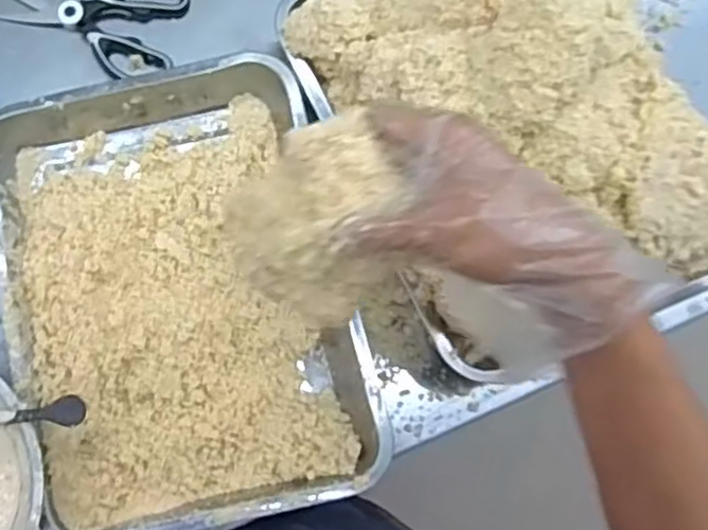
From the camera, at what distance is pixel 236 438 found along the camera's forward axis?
22.10 inches

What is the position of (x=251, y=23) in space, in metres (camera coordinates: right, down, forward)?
(-0.104, -0.234, 0.686)

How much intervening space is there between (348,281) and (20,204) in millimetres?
338

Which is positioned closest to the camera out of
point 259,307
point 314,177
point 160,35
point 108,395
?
point 314,177

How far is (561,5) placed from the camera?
529mm

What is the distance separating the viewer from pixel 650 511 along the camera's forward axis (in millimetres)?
374

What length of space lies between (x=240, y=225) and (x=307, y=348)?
0.642ft

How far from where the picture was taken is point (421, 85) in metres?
0.562

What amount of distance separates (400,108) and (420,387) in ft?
1.028

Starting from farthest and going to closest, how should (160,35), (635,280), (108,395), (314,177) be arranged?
1. (160,35)
2. (108,395)
3. (314,177)
4. (635,280)

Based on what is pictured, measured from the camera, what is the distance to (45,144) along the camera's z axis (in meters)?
0.612

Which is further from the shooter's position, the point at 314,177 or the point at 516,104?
the point at 516,104

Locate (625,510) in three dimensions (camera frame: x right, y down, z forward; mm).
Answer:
(129, 123, 384)

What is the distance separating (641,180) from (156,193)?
0.379 metres

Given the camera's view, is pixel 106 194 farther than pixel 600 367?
Yes

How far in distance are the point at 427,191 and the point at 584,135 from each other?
239 mm

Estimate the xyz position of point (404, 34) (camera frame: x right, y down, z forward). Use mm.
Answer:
(33, -181, 587)

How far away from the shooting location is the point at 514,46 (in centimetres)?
54.0

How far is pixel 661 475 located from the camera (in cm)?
36.4

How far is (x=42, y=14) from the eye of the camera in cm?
62.8

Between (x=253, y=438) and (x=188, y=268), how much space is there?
0.158m

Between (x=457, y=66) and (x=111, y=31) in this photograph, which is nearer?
(x=457, y=66)

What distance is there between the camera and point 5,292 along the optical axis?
20.84 inches
